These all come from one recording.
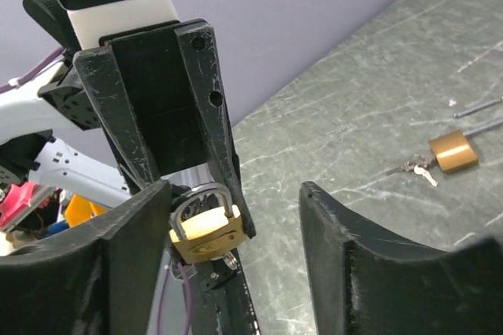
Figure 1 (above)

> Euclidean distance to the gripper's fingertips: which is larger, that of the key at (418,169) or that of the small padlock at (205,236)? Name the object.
key
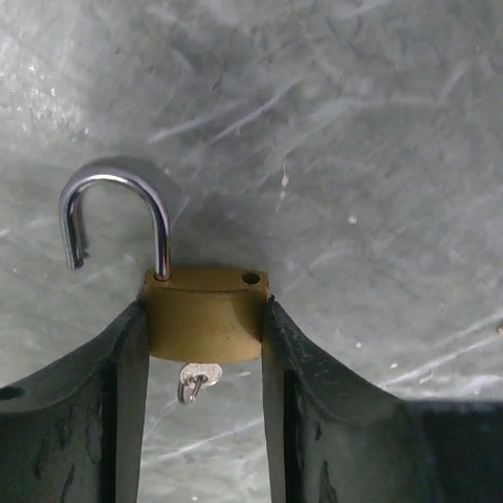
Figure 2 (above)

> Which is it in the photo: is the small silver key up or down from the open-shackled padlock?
down
